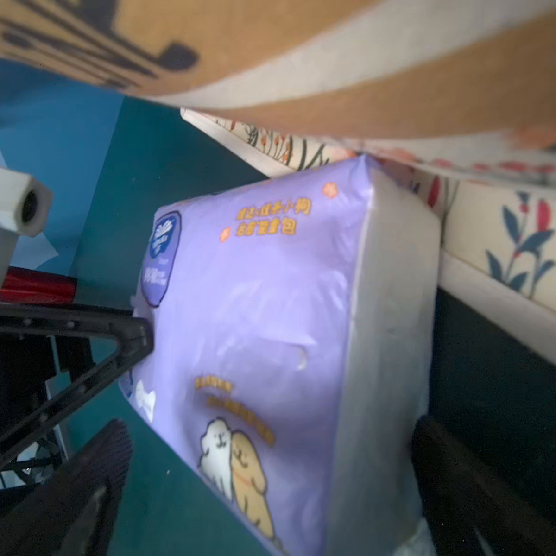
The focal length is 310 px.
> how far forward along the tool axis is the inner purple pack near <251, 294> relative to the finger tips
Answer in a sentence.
Looking down the gripper's axis, the fingertips are behind the inner purple pack near <251, 294> by 0.025 metres.
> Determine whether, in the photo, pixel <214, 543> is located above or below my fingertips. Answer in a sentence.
Pixel <214, 543> appears below the fingertips in the photo.
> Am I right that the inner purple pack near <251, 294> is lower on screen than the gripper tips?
No.
